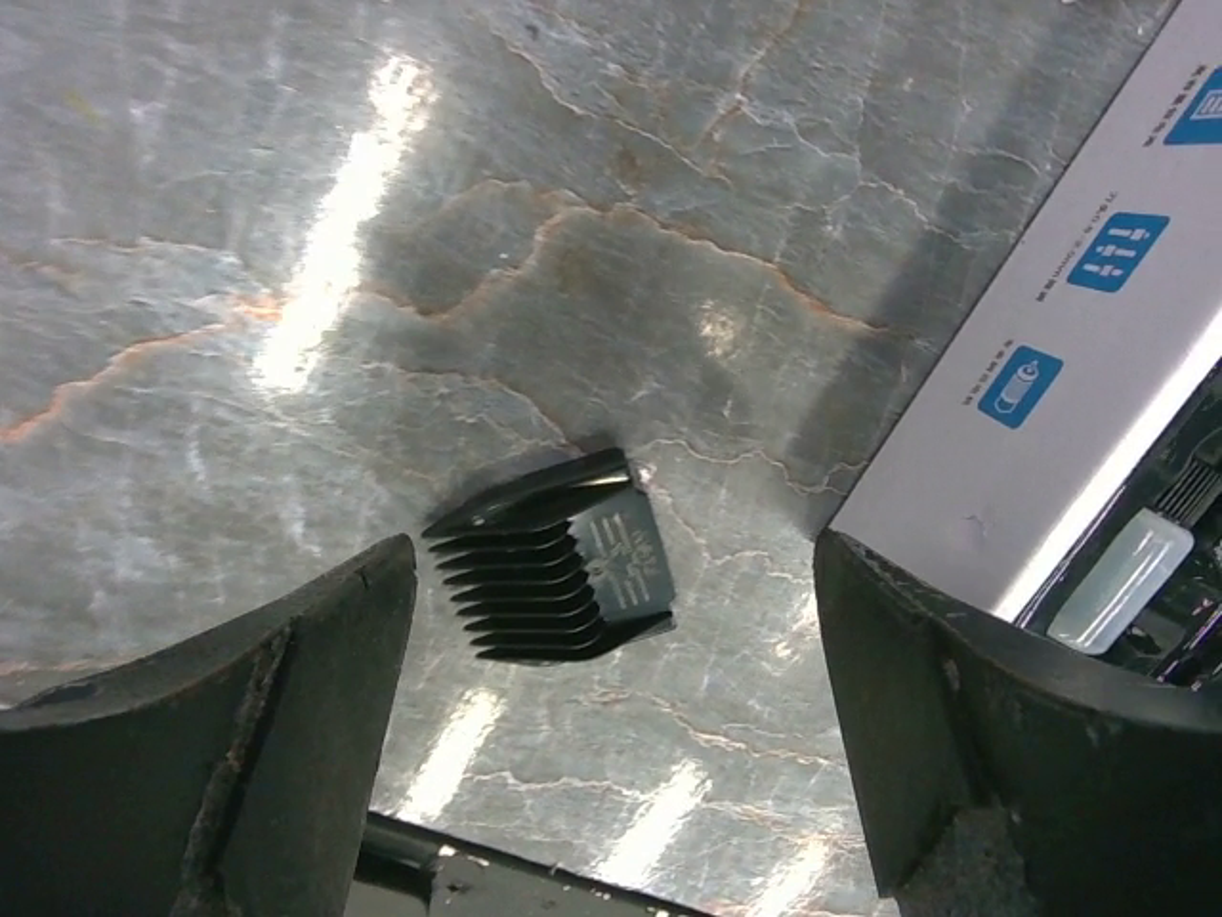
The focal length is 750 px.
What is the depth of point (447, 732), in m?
0.204
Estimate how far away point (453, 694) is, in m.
0.200
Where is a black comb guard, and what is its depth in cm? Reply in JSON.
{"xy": [554, 558], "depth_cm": 17.4}
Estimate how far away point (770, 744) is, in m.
0.221
